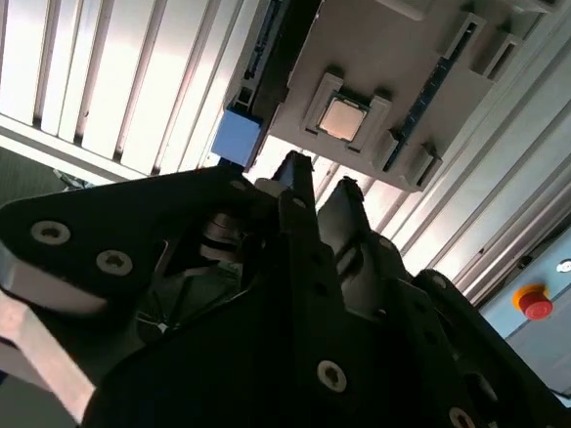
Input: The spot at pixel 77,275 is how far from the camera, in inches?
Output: 2.6in
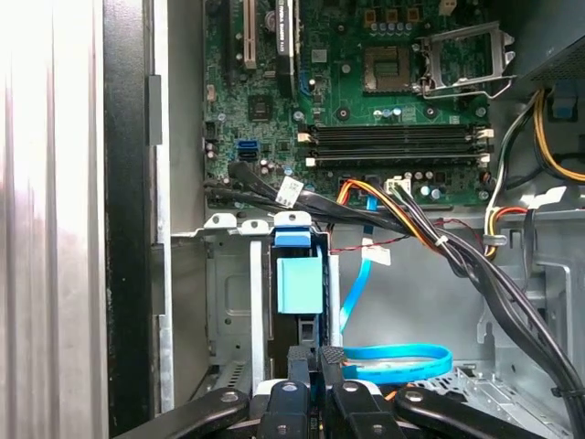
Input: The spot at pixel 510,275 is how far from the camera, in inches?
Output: 10.3in
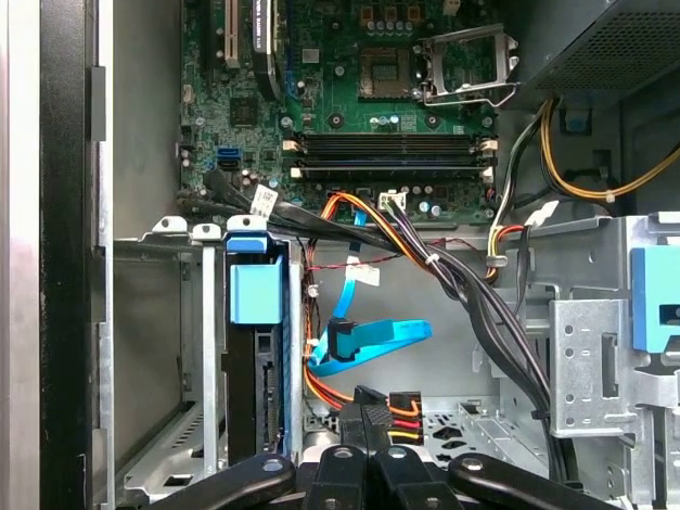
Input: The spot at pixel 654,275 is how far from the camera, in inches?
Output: 7.1in
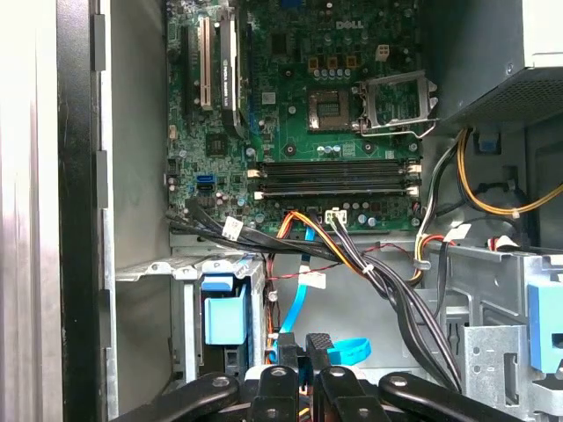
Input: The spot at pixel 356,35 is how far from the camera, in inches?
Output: 13.2in
